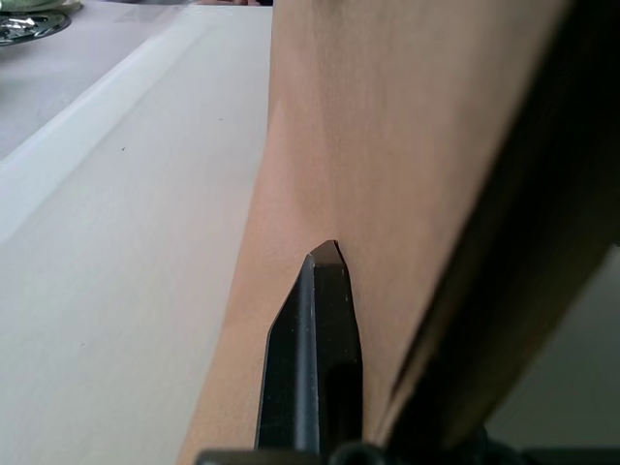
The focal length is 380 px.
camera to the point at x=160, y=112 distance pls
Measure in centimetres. ~29.5 centimetres.
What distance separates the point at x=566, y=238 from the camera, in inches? ~2.1 inches.
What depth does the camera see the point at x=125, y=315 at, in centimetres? ~16.1 centimetres.
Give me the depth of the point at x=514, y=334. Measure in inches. ~2.6 inches.
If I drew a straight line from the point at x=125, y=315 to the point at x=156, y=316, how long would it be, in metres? ~0.014 metres.
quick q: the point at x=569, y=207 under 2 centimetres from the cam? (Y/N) N.
